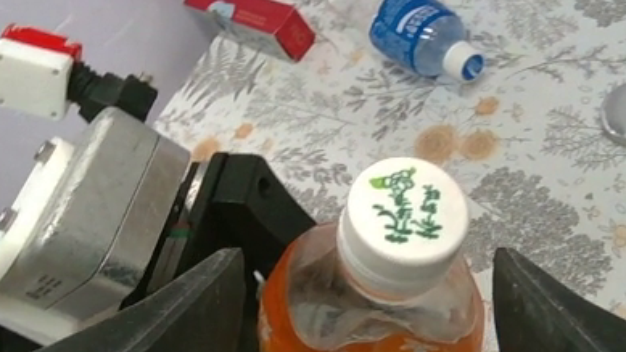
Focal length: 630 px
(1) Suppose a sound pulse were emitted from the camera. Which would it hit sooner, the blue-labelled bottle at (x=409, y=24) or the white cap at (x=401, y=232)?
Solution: The white cap.
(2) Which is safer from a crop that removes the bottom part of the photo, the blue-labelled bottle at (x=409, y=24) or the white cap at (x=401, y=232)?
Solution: The blue-labelled bottle.
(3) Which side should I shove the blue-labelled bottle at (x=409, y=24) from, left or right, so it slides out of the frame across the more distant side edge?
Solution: Right.
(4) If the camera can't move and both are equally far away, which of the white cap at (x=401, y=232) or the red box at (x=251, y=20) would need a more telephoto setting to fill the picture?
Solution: The white cap.
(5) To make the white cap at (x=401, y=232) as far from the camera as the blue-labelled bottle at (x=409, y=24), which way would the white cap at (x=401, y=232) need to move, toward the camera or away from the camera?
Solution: Away from the camera.
